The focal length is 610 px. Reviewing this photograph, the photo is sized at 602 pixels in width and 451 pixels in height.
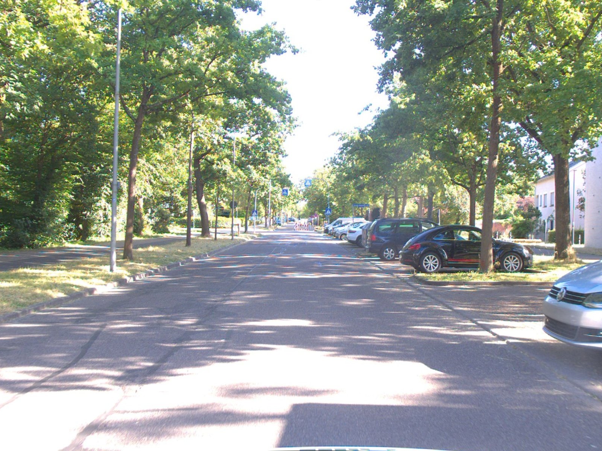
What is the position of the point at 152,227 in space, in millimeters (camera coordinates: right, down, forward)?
(-13446, 162, 55571)

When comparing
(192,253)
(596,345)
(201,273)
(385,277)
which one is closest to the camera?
(596,345)

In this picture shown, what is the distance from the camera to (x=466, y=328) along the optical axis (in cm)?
888

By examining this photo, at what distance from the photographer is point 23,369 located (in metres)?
6.54

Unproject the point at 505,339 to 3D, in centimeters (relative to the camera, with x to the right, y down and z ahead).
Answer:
(273, 146, 807)

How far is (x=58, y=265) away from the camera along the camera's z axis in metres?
18.2

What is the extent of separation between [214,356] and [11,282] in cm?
866

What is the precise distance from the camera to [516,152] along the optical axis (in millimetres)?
33218

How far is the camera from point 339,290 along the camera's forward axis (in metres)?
13.7

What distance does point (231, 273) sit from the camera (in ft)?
60.6

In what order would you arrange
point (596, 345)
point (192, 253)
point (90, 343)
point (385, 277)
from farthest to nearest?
point (192, 253) > point (385, 277) > point (90, 343) > point (596, 345)

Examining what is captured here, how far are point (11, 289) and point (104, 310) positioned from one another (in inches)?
99.6

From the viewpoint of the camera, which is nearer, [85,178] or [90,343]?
[90,343]

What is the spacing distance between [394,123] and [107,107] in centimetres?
1394

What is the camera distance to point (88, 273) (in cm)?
1651

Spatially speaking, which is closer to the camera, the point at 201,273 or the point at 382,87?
the point at 201,273

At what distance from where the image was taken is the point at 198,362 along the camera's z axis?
6700mm

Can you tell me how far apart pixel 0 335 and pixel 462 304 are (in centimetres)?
777

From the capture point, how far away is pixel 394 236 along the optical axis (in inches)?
1004

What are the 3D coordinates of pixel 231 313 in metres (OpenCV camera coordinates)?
(-1.16, 1.40, 10.24)

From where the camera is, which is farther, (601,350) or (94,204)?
(94,204)

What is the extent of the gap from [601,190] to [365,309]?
36385mm

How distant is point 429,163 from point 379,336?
2261cm
